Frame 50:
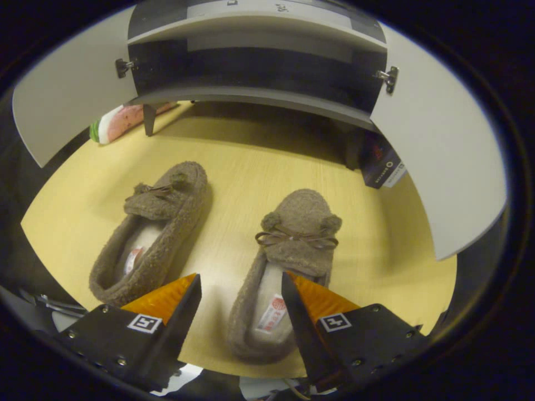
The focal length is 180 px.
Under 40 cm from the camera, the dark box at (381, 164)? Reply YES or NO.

YES

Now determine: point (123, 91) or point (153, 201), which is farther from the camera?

point (123, 91)

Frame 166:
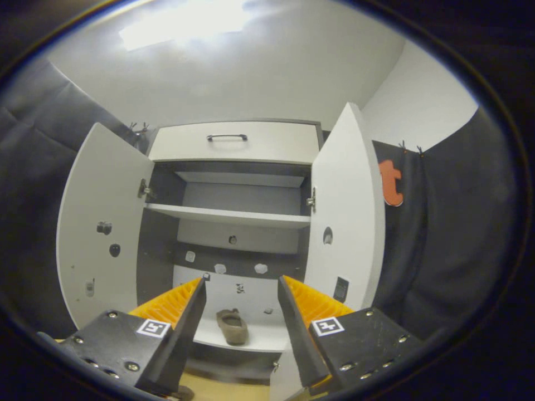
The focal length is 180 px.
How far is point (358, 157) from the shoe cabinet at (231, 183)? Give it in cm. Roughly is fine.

57

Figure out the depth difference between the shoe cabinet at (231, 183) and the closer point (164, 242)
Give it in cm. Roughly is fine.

14

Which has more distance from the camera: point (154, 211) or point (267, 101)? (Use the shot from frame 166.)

point (267, 101)

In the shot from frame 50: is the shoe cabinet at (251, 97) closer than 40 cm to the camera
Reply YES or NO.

YES

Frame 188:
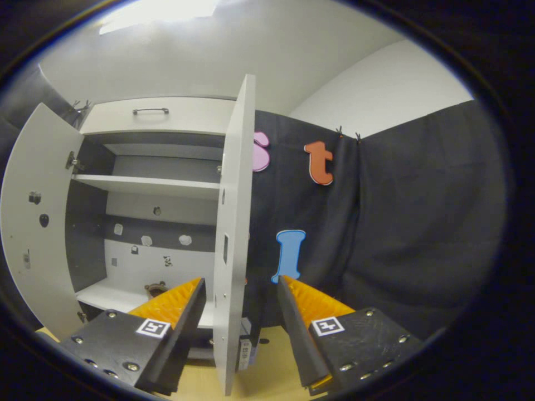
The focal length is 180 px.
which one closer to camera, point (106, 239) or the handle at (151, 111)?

handle at (151, 111)

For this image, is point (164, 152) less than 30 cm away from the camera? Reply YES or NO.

NO

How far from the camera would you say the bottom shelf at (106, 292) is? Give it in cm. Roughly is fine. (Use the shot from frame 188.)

35

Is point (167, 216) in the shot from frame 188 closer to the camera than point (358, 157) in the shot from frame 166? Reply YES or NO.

NO

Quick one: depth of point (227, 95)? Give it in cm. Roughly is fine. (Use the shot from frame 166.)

168

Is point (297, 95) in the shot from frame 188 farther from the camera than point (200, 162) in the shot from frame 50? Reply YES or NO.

YES

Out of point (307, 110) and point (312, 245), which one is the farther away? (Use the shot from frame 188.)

point (307, 110)

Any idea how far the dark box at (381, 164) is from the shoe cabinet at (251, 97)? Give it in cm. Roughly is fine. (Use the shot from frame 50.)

23

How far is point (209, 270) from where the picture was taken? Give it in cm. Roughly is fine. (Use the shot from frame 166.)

63

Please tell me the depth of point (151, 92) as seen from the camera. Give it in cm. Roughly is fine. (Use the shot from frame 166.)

125

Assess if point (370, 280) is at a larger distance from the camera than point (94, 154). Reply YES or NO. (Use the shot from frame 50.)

NO

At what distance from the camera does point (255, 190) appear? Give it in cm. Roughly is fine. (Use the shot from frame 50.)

25

